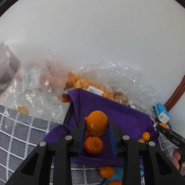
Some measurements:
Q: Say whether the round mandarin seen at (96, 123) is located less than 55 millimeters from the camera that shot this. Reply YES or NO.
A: NO
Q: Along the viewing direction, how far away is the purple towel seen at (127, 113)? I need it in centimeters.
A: around 30.9 centimeters
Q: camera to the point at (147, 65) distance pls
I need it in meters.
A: around 0.375 meters
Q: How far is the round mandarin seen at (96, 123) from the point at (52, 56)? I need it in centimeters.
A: around 35.9 centimeters
